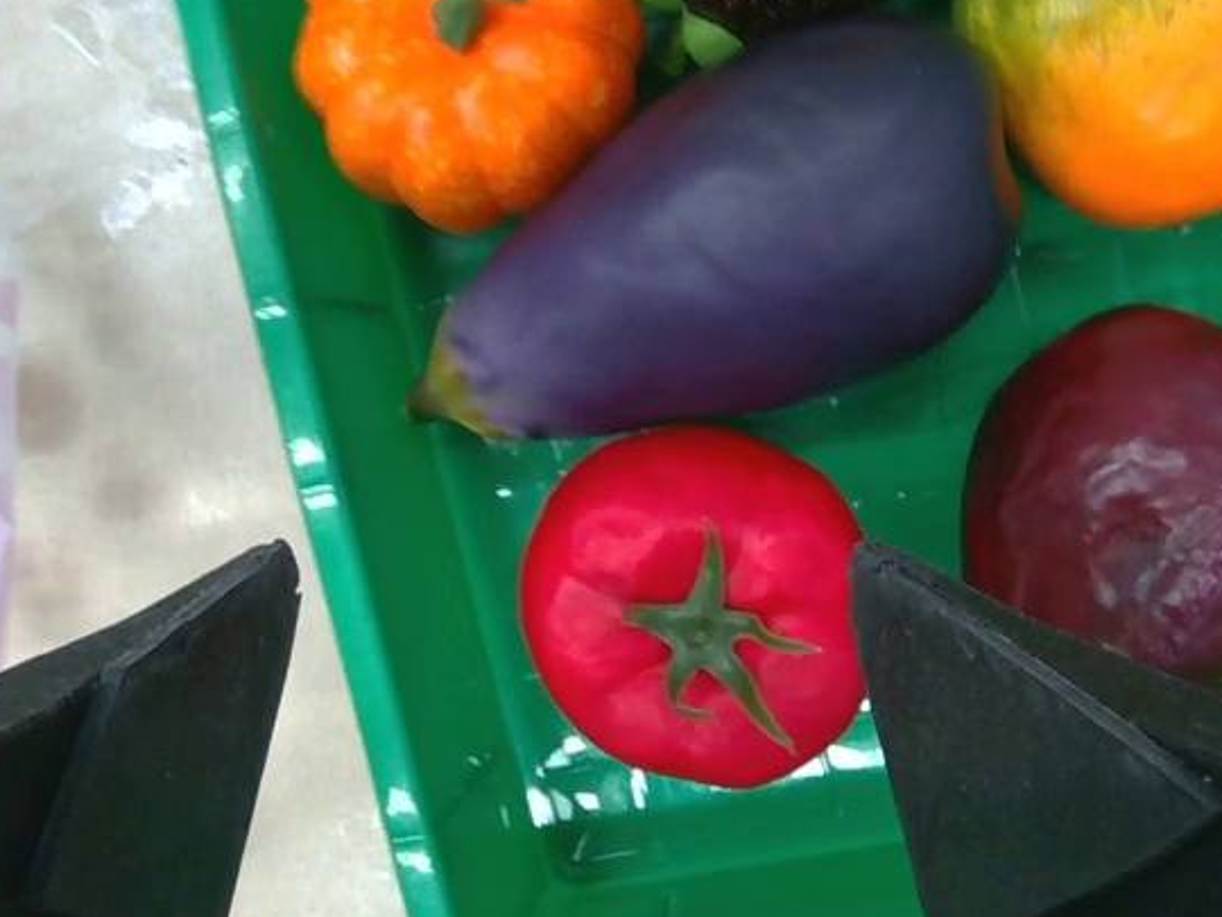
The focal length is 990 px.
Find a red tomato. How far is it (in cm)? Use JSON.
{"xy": [698, 535], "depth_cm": 20.5}
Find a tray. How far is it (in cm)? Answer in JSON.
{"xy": [557, 847], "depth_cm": 27.5}
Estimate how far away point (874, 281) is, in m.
0.19
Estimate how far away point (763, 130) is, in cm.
18.8
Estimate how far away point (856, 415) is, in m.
0.26
